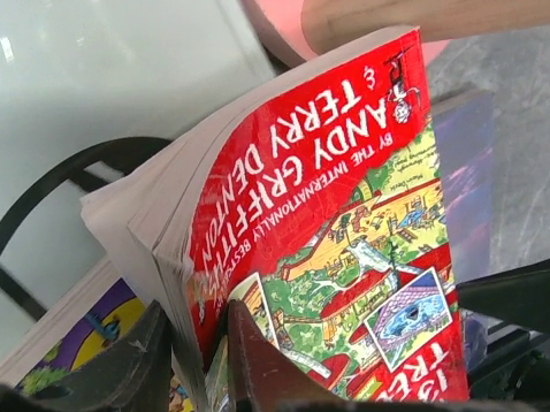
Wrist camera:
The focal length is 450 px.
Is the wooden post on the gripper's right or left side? right
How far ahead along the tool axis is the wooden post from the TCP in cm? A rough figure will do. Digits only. 10
